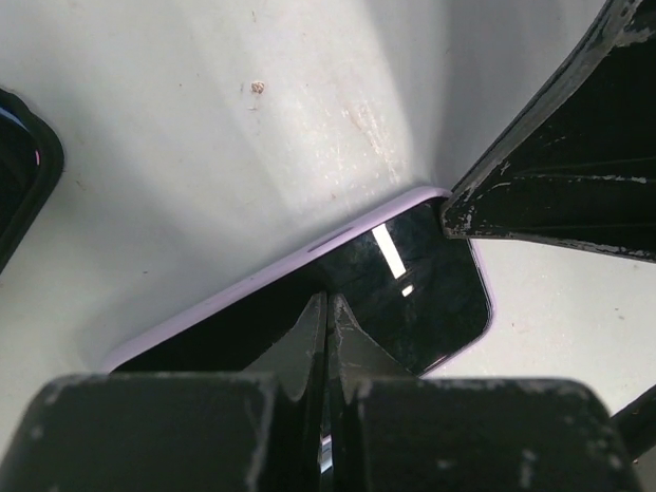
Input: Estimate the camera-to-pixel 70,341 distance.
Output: The depth is 13.8 cm.
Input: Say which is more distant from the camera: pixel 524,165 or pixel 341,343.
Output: Pixel 524,165 is further.
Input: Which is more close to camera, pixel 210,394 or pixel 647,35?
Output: pixel 210,394
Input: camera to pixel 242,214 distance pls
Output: Around 14.4 cm.
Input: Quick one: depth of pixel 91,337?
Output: Approximately 14.0 cm.
